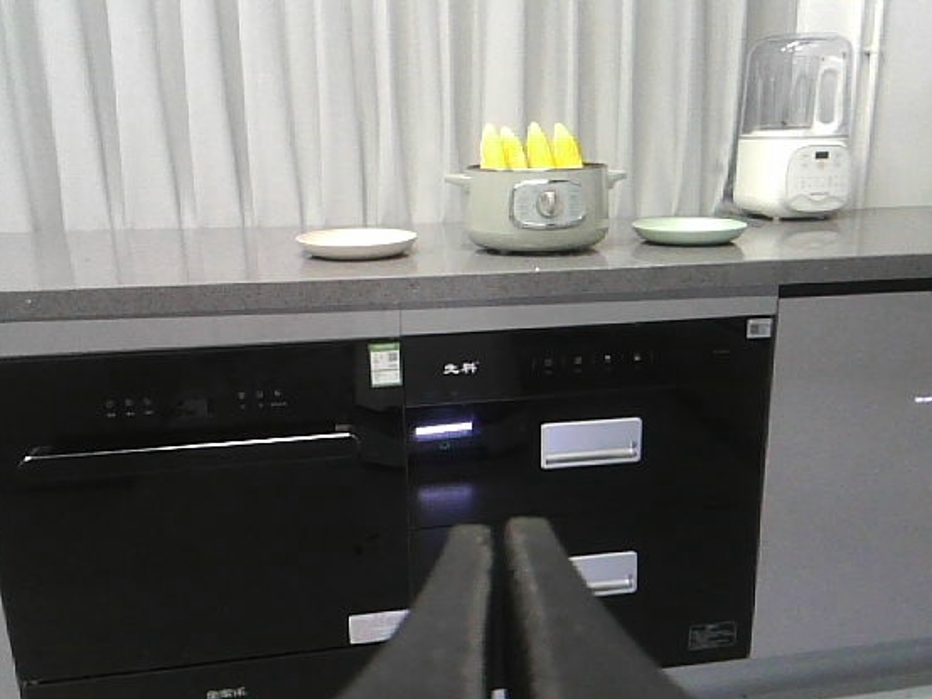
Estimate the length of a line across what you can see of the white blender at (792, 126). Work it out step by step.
Physical size ≈ 22.3 cm
Opposite edges: (738, 125), (848, 128)
Size in pixels = √((848 − 738)² + (128 − 125)²) = 110 px
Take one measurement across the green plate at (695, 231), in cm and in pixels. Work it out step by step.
Physical size ≈ 18.2 cm
Opposite edges: (634, 231), (744, 231)
Size in pixels = 744 − 634 = 110 px
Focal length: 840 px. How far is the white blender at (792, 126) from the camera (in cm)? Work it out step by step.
Depth = focal length × physical size / size in pixels = 840 × 22.3 / 110 = 170.3 cm
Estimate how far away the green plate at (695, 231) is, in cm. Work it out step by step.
Depth = focal length × physical size / size in pixels = 840 × 18.2 / 110 = 139.0 cm
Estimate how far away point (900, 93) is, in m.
1.88
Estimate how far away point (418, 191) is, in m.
1.77
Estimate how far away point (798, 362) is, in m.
1.32
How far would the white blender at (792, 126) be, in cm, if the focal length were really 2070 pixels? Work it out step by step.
Depth = focal length × physical size / size in pixels = 2070 × 22.3 / 110 = 419.6 cm
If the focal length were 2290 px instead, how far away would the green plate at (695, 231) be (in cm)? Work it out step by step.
Depth = focal length × physical size / size in pixels = 2290 × 18.2 / 110 = 378.9 cm
